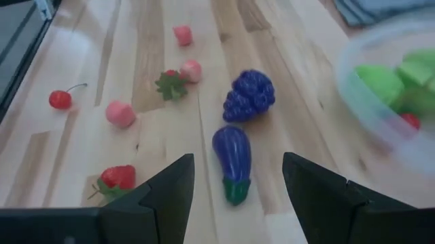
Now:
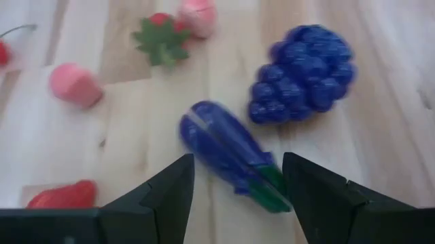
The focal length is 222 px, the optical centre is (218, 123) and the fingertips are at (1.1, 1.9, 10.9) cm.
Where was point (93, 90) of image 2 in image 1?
[131, 115]
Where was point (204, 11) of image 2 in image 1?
[195, 67]
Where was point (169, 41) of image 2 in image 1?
[176, 85]
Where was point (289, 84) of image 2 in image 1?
[241, 97]
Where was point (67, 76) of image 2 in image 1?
[118, 107]
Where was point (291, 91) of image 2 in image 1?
[243, 101]
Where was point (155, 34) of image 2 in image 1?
[168, 81]
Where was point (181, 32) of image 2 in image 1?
[183, 79]
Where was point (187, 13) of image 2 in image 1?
[185, 69]
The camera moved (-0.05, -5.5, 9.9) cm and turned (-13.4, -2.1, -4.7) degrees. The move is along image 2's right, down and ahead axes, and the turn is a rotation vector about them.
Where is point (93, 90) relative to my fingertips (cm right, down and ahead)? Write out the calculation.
Match in image 1: (131, 115)
Lens distortion: small
Without the rotation = (131, 115) rotated by (13.4, 2.1, 4.7) degrees = (140, 55)
Shift in x = 140 - 93 = 47 px
Pixels from centre = 140 - 218 = -78 px
Depth = (focal length * move right - pixels from centre * move ahead) / shift = (222 * (-0.05) - (-78) * 9.9) / 47 = (-11.1 - (-772.2)) / 47 = 761.1 / 47 = 16.2 cm
Right of the camera = (x - centre x) * depth / focal length = (93 - 218) * 16.2 / 222 = -9.1 cm
Down from the camera = (y - centre y) * depth / focal length = (90 - 123) * 16.2 / 222 = -2.4 cm
Offset = (right, down, depth) - fingertips = (-9.1, -2.4, 16.2) - (1.1, 1.9, 10.9) = (-10.2, -4.3, 5.3) cm
Is that point where the fingertips would close? no
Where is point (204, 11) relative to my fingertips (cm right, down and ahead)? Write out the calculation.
Match in image 1: (195, 67)
Lens distortion: small
Without the rotation = (195, 67) rotated by (13.4, 2.1, 4.7) degrees = (209, 6)
Shift in x = 209 - 204 = 5 px, too small to triangulate
Estimated depth: about 16.3 cm
Right of the camera = (x - centre x) * depth / focal length = (204 - 218) * 16.3 / 222 = -1.0 cm
Down from the camera = (y - centre y) * depth / focal length = (11 - 123) * 16.3 / 222 = -8.2 cm
Offset = (right, down, depth) - fingertips = (-1.0, -8.2, 16.3) - (1.1, 1.9, 10.9) = (-2.1, -10.1, 5.4) cm
Is that point where the fingertips would close? no
